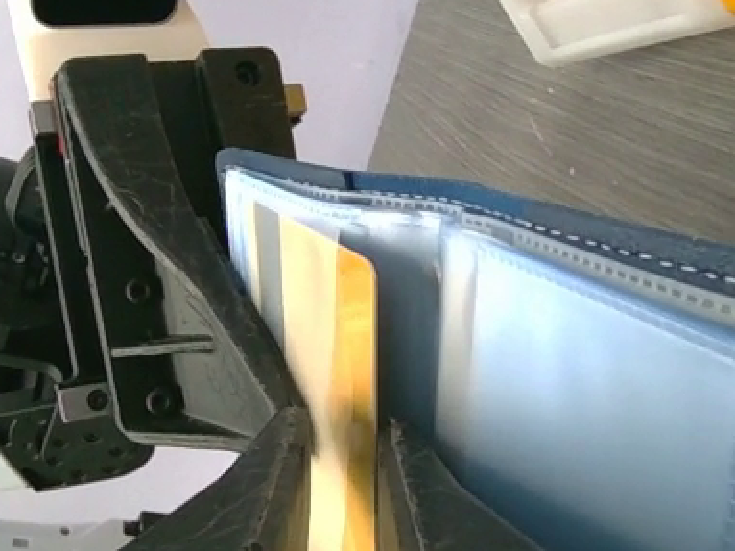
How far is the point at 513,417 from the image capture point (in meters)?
0.113

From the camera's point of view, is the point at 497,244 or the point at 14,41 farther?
the point at 14,41

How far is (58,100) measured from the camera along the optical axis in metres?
0.218

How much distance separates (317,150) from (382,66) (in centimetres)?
9.0

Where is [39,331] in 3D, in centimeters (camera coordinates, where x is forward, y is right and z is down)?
(31.8, -12.7, 2.2)

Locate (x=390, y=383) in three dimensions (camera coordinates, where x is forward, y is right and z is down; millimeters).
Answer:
(138, 4, 18)

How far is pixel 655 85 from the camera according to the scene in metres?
0.350

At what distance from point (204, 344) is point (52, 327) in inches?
6.37

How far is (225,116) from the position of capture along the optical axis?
22.2 cm

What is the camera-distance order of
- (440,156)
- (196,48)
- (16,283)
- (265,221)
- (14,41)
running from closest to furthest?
(265,221)
(196,48)
(16,283)
(440,156)
(14,41)

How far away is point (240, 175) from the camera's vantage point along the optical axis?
0.175 m

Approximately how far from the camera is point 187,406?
0.702 feet

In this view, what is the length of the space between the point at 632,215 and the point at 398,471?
0.870 ft

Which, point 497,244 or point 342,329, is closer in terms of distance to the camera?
point 497,244

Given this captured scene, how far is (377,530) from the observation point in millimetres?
137

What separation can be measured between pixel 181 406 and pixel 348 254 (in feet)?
0.334

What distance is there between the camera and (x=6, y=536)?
0.463 m

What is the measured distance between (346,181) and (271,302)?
1.32 inches

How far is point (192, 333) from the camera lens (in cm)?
19.8

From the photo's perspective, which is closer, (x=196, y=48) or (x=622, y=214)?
(x=196, y=48)

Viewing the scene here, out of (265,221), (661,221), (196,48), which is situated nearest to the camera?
(265,221)

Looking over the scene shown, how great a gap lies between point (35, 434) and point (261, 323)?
0.674ft

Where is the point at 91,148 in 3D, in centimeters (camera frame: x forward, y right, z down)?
(20.5, -6.8, -3.1)
